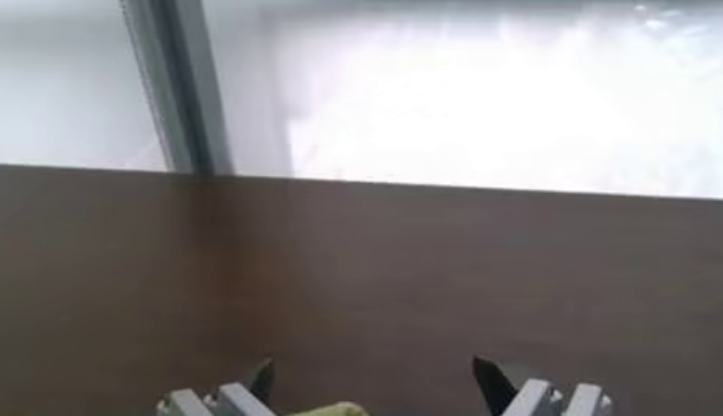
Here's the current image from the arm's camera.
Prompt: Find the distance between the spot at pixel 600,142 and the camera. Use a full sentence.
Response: Relative to the camera, the spot at pixel 600,142 sits at a depth of 70.5 centimetres.

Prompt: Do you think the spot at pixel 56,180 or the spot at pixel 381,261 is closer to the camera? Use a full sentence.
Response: Of the spot at pixel 56,180 and the spot at pixel 381,261, the camera is closer to the spot at pixel 381,261.

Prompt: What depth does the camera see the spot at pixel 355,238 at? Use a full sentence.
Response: In this image, the depth of the spot at pixel 355,238 is roughly 49.2 centimetres.

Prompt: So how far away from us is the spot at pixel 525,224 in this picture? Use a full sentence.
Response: In this image, the depth of the spot at pixel 525,224 is roughly 49.8 centimetres.

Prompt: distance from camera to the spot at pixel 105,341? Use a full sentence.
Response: The picture puts the spot at pixel 105,341 at a depth of 39.6 centimetres.

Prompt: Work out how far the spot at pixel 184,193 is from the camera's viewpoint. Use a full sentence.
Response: Relative to the camera, the spot at pixel 184,193 sits at a depth of 58.1 centimetres.

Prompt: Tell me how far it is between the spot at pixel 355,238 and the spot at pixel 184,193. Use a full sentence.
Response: The 3D distance between the spot at pixel 355,238 and the spot at pixel 184,193 comes to 21.1 centimetres.

